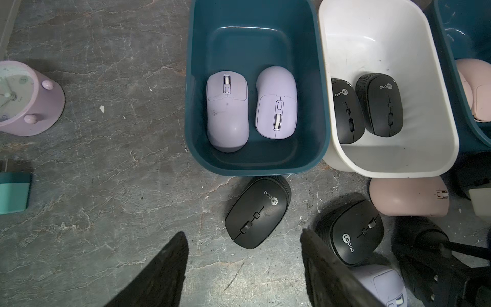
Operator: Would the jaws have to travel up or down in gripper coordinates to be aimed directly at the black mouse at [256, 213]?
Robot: down
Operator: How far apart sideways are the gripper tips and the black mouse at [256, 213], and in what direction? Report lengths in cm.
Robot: 1.4 cm to the right
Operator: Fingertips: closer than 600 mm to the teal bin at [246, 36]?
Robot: yes
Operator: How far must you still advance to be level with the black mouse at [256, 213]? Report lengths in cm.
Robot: 8.9 cm
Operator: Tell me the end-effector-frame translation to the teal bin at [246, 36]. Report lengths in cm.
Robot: 0.2 cm to the right, 11.2 cm up, 26.9 cm forward
